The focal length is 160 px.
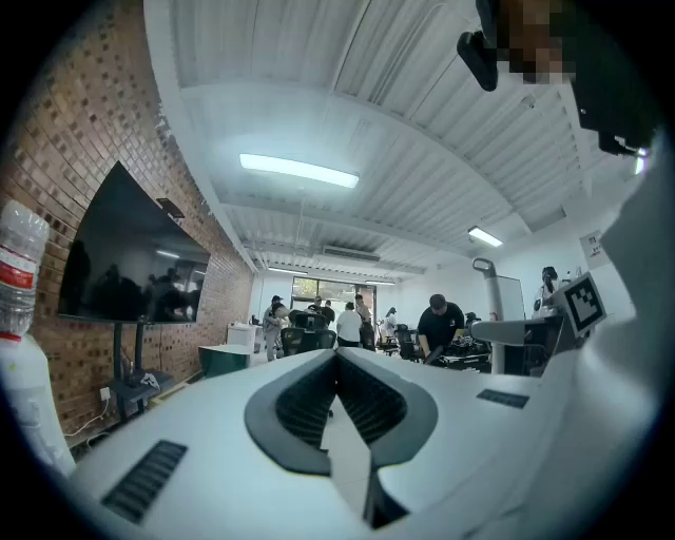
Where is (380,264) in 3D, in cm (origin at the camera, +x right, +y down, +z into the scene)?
(133.4, 6.5, 502.4)

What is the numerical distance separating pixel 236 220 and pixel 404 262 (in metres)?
4.988

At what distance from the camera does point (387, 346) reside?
3.867 m

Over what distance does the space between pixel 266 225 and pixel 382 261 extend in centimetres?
359.9

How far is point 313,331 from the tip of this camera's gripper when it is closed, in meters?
1.527

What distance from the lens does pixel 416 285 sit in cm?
546.9

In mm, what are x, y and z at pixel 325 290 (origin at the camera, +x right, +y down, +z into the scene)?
(-475, 1007, 5553)

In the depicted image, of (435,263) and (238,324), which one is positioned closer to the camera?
(238,324)

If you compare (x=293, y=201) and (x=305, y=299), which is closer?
(x=293, y=201)

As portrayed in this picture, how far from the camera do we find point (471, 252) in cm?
407.2

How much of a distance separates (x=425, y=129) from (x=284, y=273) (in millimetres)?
5507

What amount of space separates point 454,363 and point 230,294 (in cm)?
426.6

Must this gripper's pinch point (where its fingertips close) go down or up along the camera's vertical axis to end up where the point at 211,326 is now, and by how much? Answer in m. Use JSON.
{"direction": "down", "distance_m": 1.151}

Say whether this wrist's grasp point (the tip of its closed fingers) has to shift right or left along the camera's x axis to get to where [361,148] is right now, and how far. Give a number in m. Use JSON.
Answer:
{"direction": "right", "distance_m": 0.262}

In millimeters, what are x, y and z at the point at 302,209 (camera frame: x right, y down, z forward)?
(-583, -843, 2431)

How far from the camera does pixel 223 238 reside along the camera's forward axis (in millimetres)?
2604

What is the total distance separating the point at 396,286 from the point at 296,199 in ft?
15.539

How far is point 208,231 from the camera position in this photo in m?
2.042

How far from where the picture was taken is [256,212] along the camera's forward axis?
2918mm

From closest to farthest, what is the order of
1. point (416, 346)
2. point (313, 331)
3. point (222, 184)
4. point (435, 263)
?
point (313, 331) → point (222, 184) → point (416, 346) → point (435, 263)

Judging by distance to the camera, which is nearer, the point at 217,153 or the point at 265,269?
the point at 217,153

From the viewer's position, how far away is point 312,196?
2523 millimetres

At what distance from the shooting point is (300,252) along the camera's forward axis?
4.186 meters

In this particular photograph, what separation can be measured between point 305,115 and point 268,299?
208.44 inches

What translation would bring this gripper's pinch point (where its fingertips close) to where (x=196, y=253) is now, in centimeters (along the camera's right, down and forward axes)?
(-137.5, -13.5, 112.1)

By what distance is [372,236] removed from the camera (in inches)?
145.99

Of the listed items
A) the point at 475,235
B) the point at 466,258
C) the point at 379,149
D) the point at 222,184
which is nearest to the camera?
the point at 379,149
